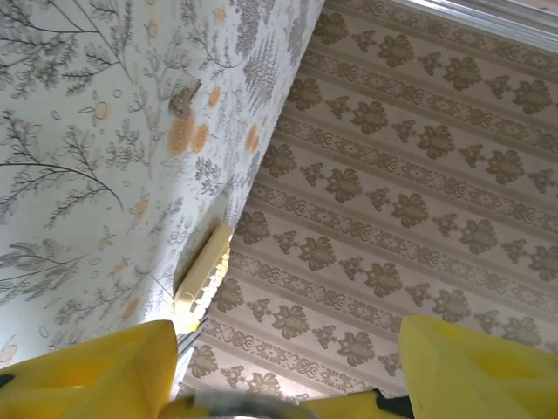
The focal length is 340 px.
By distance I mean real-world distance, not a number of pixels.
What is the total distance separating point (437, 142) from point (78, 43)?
25.08 inches

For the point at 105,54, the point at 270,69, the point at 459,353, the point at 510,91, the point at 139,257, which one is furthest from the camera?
the point at 510,91

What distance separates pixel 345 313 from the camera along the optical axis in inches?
25.55

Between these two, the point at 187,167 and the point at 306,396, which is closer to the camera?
the point at 187,167

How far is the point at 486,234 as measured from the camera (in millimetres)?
635

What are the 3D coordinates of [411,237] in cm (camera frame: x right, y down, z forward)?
(24.6, 5.3, 64.5)

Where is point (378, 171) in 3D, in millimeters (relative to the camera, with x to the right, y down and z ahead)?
(186, -74, 653)

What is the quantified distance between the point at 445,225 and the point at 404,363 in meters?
0.615

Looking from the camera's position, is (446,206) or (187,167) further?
(446,206)

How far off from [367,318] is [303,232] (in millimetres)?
203

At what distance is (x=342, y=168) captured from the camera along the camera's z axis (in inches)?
25.92

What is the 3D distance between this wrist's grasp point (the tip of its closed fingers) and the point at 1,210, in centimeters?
12.9

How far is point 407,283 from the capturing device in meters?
0.643

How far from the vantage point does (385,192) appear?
651mm

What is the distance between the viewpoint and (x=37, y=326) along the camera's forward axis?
186mm

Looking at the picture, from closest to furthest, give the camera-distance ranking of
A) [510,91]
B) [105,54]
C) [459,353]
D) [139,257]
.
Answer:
[459,353], [105,54], [139,257], [510,91]

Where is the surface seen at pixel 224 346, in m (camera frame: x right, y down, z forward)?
(-0.113, 0.266, 0.664)

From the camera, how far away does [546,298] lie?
0.623 meters

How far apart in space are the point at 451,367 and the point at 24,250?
0.179m

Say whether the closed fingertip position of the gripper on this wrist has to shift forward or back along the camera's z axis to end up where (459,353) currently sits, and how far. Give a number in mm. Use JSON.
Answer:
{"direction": "back", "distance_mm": 25}

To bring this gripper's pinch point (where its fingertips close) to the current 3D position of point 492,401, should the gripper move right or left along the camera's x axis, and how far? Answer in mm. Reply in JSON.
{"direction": "right", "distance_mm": 33}

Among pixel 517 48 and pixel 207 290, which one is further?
pixel 517 48

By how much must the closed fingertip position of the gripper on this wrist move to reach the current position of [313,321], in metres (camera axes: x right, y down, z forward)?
(0.059, 0.180, 0.559)

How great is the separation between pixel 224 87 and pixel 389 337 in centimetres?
54.7

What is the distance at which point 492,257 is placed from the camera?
0.633m

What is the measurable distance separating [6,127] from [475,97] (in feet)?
2.385

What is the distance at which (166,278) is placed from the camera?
1.174 ft
